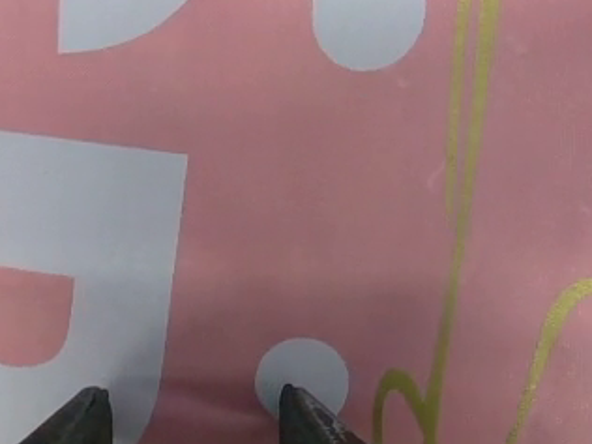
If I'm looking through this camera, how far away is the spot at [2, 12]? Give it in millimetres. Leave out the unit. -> 143
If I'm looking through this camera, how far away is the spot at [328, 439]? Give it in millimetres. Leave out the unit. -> 109
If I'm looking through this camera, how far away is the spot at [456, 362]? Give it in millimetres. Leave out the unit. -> 145
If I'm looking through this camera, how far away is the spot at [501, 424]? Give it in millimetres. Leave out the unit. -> 145
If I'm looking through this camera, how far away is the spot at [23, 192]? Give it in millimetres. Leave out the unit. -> 144
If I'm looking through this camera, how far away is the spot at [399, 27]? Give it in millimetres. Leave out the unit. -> 146
